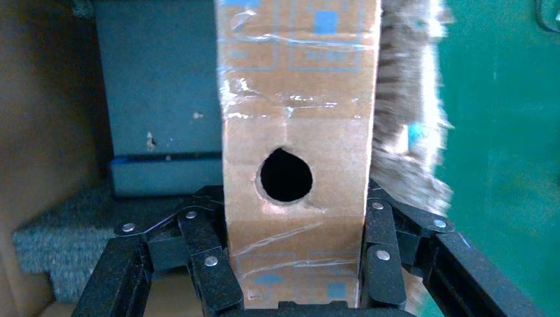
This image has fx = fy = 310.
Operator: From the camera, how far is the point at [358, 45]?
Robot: The point at [358, 45] has a depth from the camera of 9.2 cm.
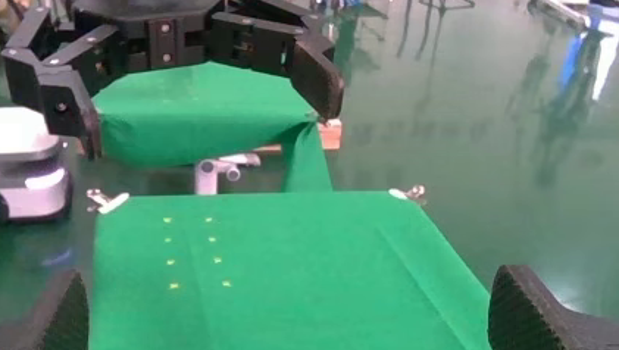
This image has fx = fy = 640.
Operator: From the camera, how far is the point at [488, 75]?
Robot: The point at [488, 75] has a depth from the camera of 356.8 cm.
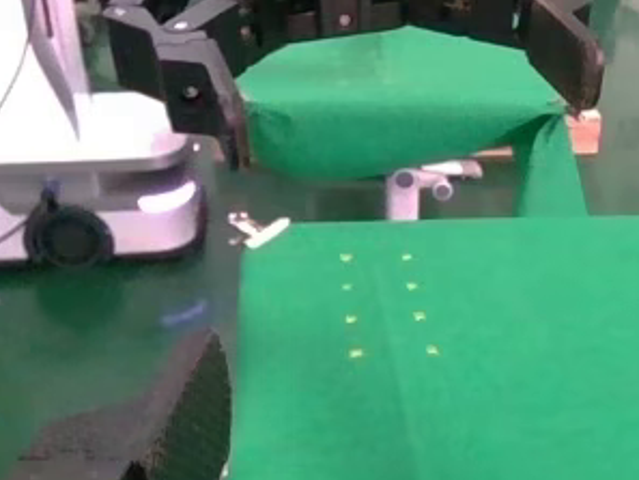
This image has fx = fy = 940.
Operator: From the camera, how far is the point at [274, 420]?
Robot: The point at [274, 420] has a depth from the camera of 84.0 cm.
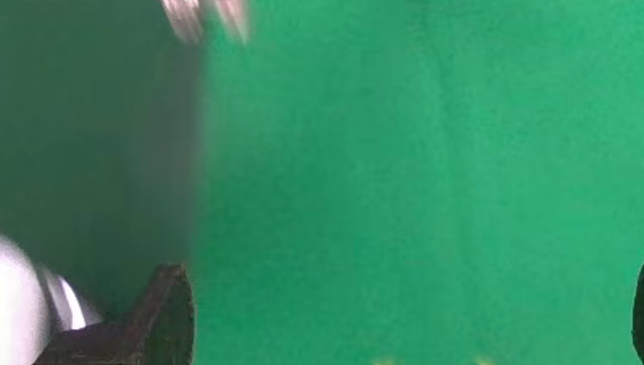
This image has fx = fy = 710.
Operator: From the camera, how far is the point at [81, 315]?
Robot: The point at [81, 315] has a depth from the camera of 44.1 cm.
